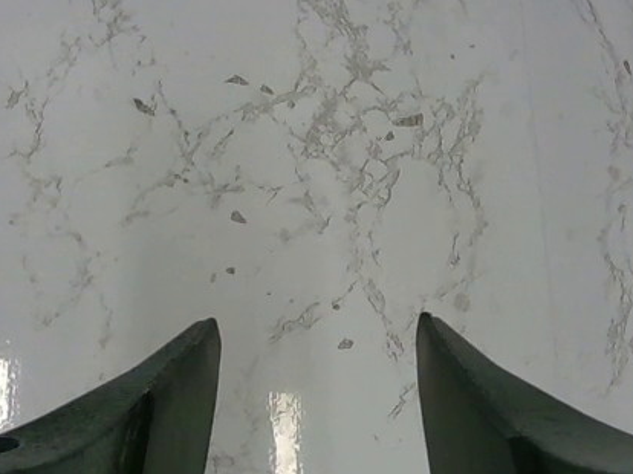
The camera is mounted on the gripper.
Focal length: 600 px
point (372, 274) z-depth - 15.6 in.
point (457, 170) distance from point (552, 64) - 5.7 in.
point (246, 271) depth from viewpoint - 14.4 in.
